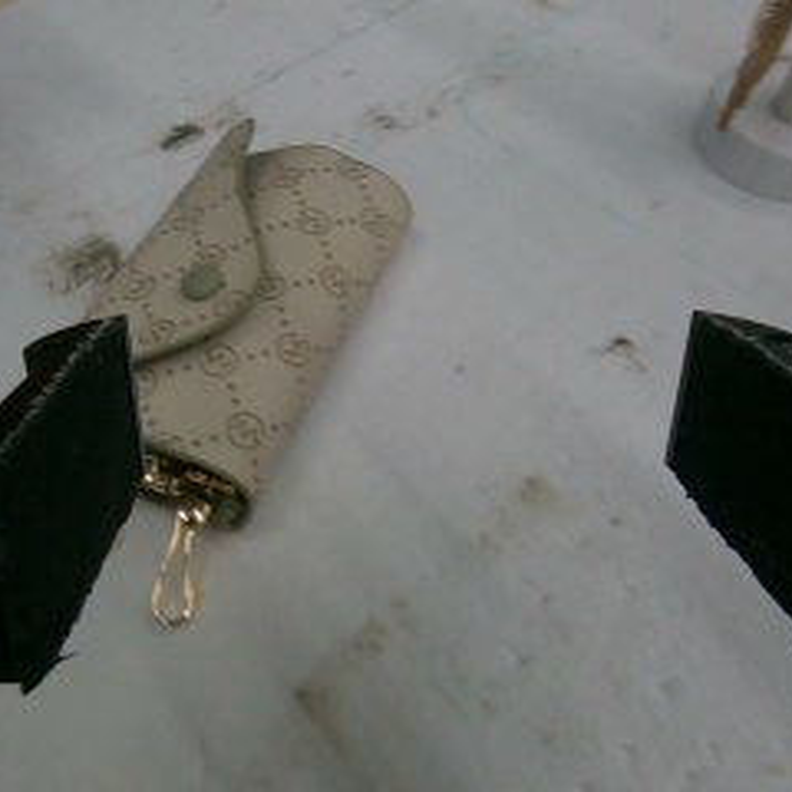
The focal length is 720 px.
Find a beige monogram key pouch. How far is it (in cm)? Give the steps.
Position in the image: (239, 288)
Endpoints: (101, 302), (303, 414)
Size in pixels = √((303 − 101)² + (414 − 302)²) = 231 px
True size ≈ 5.7 cm
Distance from the camera = focal length × true size / size in pixels = 720 × 5.7 / 231 = 17.8 cm
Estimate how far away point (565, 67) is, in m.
0.265
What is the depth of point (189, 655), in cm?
15.4
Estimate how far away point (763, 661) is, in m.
0.145
